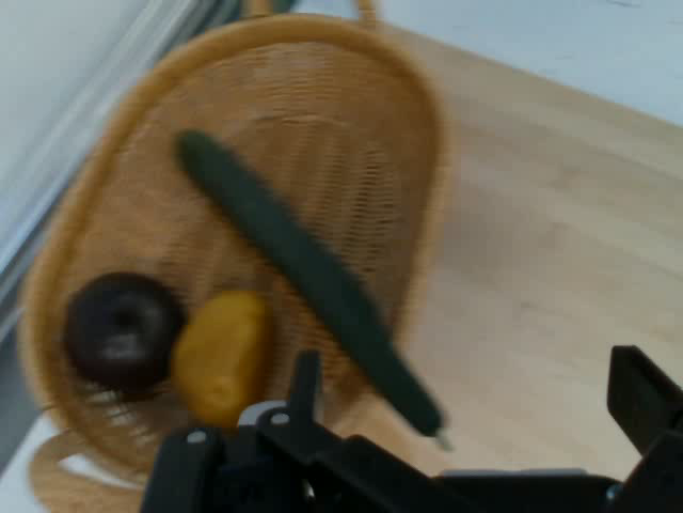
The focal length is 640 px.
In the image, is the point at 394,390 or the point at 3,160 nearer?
the point at 394,390

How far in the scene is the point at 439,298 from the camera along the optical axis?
458mm

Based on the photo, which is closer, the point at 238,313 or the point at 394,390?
the point at 394,390

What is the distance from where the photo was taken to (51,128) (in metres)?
0.620

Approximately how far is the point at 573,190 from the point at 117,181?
34.4 cm

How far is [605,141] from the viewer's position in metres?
0.494

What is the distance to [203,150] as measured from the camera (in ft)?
1.629

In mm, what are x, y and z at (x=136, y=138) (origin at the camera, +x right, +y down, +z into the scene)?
(-162, -92, 511)

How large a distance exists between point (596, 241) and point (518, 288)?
6.5 cm

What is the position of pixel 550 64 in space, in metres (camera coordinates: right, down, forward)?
(0.173, -0.159, 0.540)

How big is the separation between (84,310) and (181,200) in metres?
0.141

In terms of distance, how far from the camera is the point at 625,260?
1.464 feet

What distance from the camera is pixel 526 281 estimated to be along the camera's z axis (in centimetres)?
45.2

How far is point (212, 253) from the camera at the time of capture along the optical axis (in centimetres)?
50.7

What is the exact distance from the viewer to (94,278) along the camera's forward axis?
0.483 meters

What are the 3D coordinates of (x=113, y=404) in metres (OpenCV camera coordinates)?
(-0.153, 0.100, 0.436)

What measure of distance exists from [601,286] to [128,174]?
0.359 m

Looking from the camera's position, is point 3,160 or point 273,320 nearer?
point 273,320

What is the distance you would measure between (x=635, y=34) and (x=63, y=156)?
512mm

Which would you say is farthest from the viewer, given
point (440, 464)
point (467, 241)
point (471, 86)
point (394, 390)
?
point (471, 86)

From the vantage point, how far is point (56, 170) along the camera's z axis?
23.58 inches

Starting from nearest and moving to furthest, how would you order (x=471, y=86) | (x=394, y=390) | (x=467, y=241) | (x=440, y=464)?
(x=394, y=390) → (x=440, y=464) → (x=467, y=241) → (x=471, y=86)

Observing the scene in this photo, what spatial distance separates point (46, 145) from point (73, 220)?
18.3 centimetres
